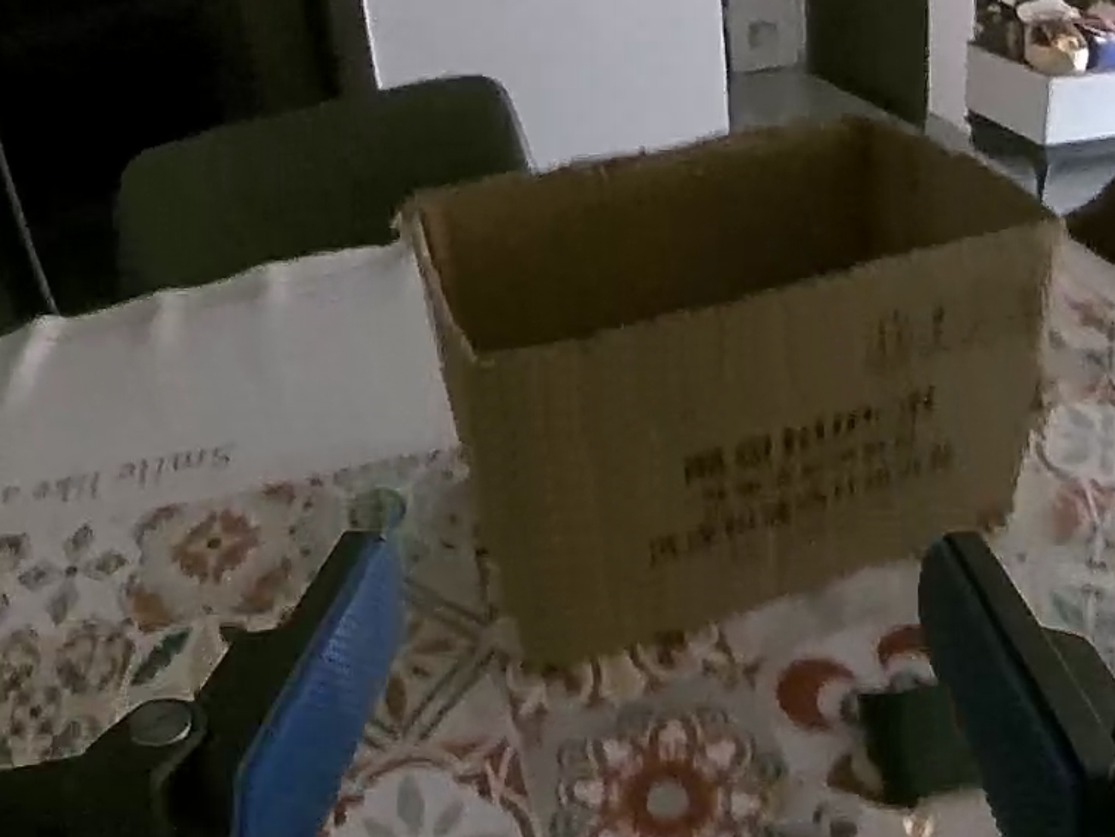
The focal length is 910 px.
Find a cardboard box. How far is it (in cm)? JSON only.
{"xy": [731, 369], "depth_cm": 29.4}
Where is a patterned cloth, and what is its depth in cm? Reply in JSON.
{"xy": [511, 815], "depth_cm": 28.4}
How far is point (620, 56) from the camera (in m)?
1.502
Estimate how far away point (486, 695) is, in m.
0.334
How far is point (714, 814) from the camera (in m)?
0.281
